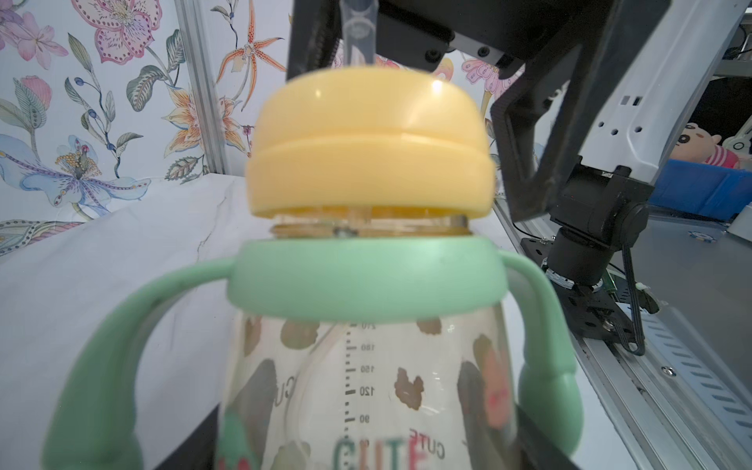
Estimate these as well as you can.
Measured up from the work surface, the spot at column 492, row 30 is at 23.8 cm.
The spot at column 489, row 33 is 23.8 cm above the work surface.
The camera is 21.5 cm above the work surface.
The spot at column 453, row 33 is 23.7 cm above the work surface.
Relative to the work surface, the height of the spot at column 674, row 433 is 0.0 cm.
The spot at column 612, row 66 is 22.4 cm above the work surface.
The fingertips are 12.7 cm off the work surface.
